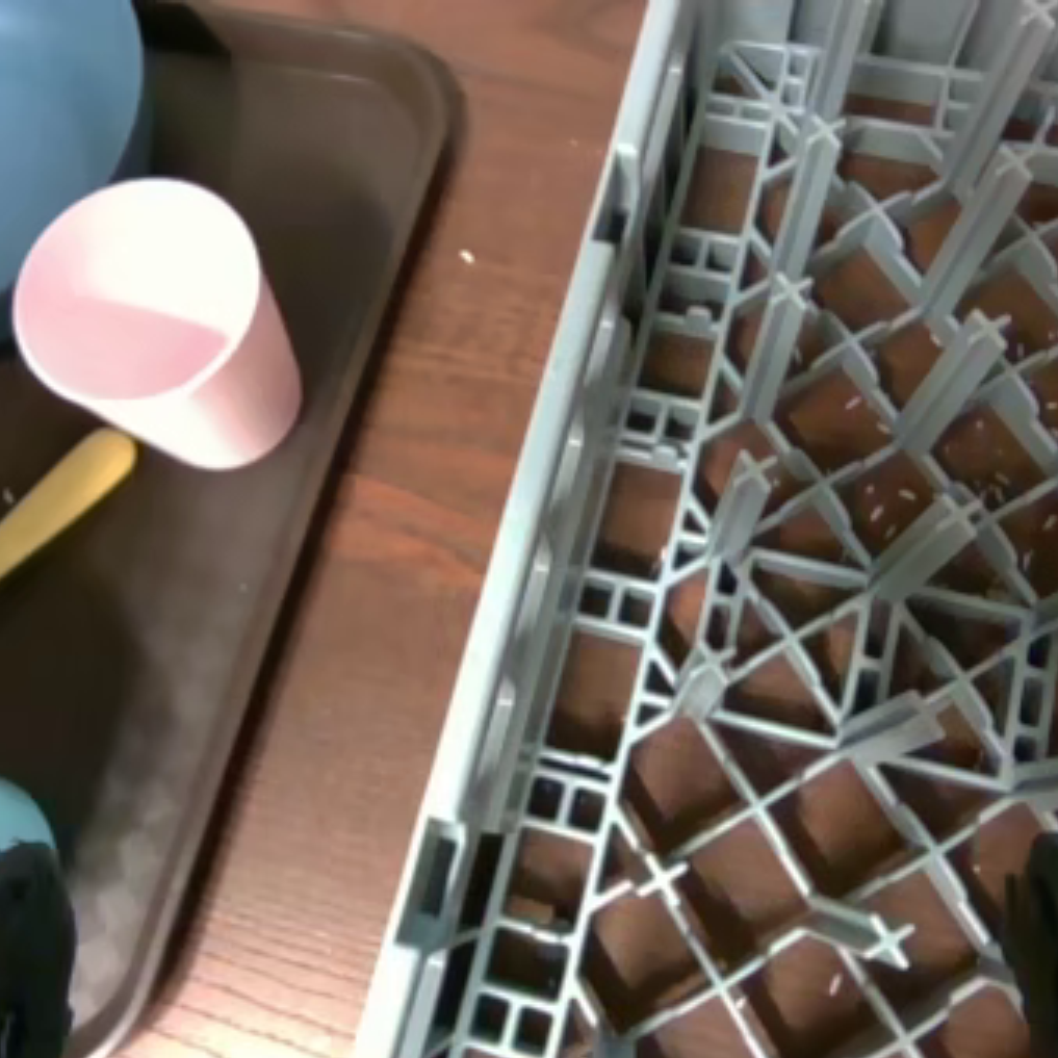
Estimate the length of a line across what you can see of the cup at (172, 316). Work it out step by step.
Actual span ≈ 7.3 cm
Edges: (116, 422), (230, 210)
Span in pixels = √((230 - 116)² + (422 - 210)²) = 241 px
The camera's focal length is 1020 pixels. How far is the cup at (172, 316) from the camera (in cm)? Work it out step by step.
Distance from the camera = focal length × actual span / span in pixels = 1020 × 7.3 / 241 = 30.9 cm
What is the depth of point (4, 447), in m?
0.388
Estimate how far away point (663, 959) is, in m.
0.312
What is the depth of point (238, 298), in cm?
33.2
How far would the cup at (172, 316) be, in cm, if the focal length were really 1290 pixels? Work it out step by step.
Distance from the camera = focal length × actual span / span in pixels = 1290 × 7.3 / 241 = 39.1 cm
